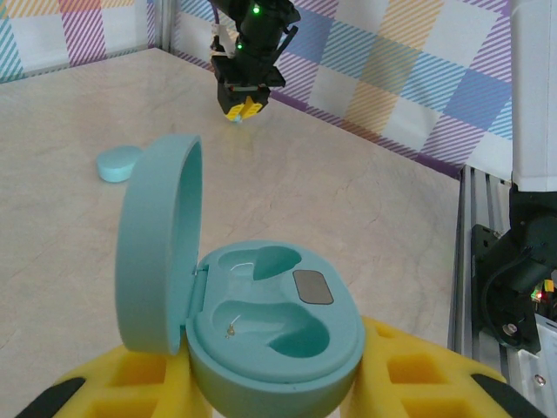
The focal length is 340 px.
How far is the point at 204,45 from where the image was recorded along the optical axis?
0.799 m

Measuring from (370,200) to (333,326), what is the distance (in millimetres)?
463

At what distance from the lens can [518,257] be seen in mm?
386

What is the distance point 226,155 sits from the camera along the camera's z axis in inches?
20.24

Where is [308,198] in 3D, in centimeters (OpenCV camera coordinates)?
(4.9, -1.6, 47.9)

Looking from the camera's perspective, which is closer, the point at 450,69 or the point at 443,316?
the point at 443,316

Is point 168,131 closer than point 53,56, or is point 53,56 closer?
point 168,131

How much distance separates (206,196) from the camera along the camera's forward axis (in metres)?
0.434

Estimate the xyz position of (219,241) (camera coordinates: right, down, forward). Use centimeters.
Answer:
(-6.0, 3.5, 38.3)

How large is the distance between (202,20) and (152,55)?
5.59 inches

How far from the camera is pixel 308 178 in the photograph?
52.0 centimetres

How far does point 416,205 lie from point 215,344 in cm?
52.6

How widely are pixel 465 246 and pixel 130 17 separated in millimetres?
767

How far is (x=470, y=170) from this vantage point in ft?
2.211

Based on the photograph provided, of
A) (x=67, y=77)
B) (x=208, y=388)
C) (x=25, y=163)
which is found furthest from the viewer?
(x=67, y=77)

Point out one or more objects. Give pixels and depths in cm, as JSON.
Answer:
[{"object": "metal rail", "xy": [463, 261], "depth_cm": 45.2}, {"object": "charging case", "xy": [274, 323], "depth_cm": 7.8}, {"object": "lid", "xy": [118, 163], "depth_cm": 40.8}]

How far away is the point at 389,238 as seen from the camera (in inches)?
17.97

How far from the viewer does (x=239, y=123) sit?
1.955 feet
